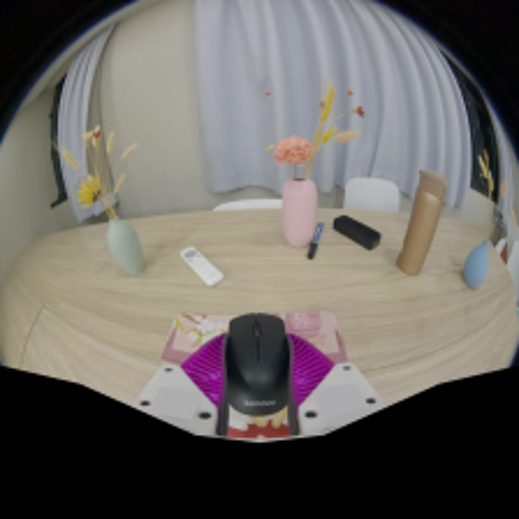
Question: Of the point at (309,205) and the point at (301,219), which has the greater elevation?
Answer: the point at (309,205)

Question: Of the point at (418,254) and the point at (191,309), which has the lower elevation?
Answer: the point at (191,309)

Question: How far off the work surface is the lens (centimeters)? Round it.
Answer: 25 centimetres

